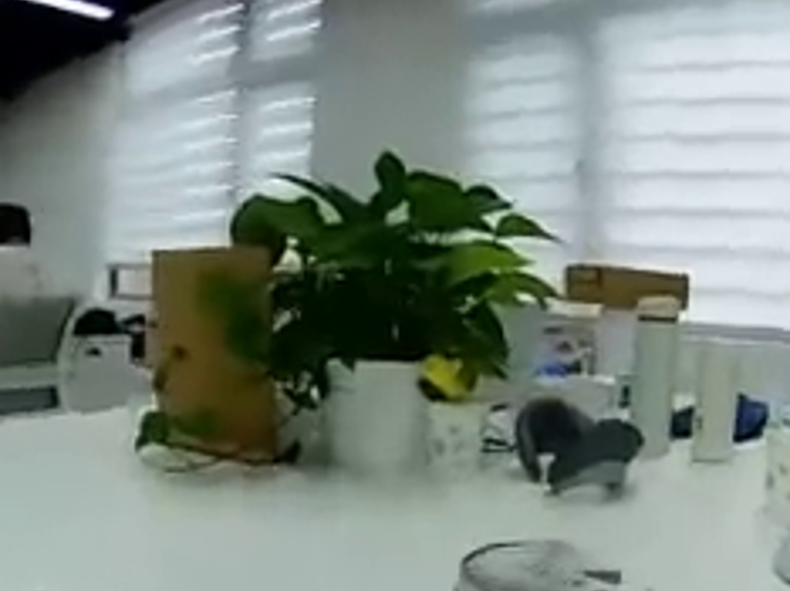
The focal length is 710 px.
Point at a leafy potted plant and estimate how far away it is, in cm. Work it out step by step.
Pixel: (400, 278)
Edges: (279, 387), (465, 186)
Apparent span = √((465 − 279)² + (387 − 186)²) = 274 px
Real span ≈ 30.6 cm
Depth = focal length × real span / apparent span = 710 × 30.6 / 274 = 79.3 cm
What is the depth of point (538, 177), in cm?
244.4
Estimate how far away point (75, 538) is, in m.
0.508
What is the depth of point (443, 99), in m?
2.653
